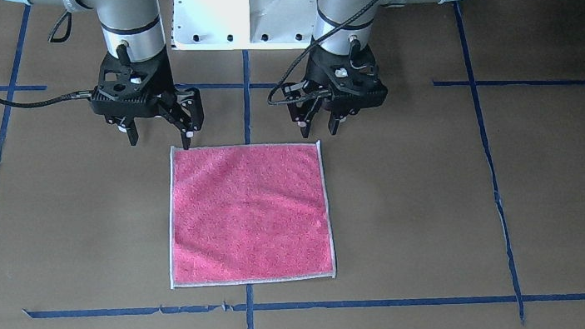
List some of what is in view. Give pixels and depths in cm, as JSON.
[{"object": "pink towel with grey edge", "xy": [241, 213], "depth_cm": 88.8}]
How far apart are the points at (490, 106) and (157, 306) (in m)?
0.659
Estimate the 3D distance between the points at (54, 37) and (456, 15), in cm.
73.1
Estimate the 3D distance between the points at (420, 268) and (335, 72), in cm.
32.2
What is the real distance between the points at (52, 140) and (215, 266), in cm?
34.9
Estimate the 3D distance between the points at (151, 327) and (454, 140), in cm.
57.8
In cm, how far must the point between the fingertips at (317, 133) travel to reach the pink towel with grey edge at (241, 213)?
18.0
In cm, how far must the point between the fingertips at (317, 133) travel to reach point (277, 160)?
7.7
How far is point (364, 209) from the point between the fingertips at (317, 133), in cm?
14.4
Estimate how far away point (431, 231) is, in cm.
89.6
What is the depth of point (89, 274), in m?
0.845
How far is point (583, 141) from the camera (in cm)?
97.6
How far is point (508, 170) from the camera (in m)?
0.955
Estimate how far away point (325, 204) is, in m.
0.908
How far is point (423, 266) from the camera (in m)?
0.874
